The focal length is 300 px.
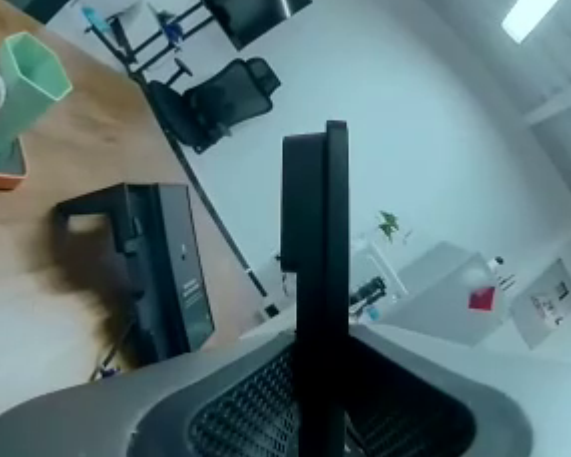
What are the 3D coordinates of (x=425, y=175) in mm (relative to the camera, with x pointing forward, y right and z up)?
(2000, 999, 354)

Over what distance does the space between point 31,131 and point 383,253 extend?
6.780 feet

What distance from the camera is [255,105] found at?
2.005m

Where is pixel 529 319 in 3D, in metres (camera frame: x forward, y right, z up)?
(1.777, 1.679, -0.721)

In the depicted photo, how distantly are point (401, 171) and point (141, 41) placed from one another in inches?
102.13

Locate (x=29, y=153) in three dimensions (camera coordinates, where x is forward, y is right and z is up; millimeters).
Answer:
(263, -271, 66)

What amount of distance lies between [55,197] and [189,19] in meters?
2.612

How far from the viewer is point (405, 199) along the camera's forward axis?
203.2 centimetres

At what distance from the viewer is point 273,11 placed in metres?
1.791

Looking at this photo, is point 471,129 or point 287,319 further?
point 471,129

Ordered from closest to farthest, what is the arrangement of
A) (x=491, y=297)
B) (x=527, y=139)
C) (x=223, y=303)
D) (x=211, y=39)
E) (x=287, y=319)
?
(x=223, y=303)
(x=287, y=319)
(x=491, y=297)
(x=527, y=139)
(x=211, y=39)

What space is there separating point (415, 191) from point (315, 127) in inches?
33.95

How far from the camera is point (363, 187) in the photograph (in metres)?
2.076

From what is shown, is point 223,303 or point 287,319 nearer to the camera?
point 223,303

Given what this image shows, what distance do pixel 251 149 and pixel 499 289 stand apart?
74.03 inches

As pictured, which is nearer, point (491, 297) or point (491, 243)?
point (491, 297)

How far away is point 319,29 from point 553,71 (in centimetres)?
180.8

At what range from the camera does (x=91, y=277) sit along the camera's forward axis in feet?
0.912

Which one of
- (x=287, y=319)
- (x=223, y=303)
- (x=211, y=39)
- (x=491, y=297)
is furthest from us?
(x=211, y=39)

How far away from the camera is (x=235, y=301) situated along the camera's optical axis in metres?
0.519

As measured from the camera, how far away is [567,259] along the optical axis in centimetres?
171.7

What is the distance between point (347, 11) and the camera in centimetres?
201.4

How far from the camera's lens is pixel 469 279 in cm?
153.0
